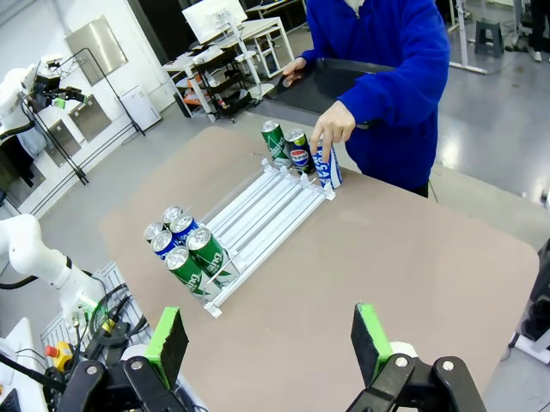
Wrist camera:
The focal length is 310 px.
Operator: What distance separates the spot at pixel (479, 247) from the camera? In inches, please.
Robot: 19.5 inches.
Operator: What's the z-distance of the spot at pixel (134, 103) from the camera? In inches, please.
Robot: 140.0 inches.
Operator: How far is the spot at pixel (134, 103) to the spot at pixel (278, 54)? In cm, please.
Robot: 204.6 centimetres.
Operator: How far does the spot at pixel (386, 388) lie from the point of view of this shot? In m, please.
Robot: 0.081 metres.
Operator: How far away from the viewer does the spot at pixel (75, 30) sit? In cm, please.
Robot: 295.3 centimetres.
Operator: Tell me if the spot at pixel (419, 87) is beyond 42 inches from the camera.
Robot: No.
